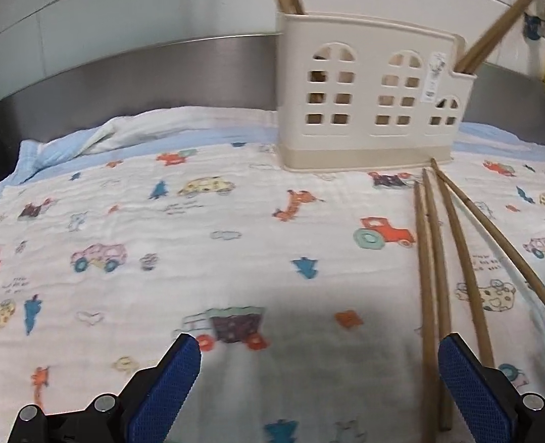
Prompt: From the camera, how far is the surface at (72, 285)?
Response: Roughly 19cm

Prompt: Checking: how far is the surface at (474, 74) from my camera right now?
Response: Roughly 24cm

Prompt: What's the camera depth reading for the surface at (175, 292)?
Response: Roughly 19cm

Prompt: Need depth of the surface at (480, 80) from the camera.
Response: Roughly 34cm

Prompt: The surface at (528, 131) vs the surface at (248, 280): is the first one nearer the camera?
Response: No

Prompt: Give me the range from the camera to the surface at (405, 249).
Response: Roughly 21cm

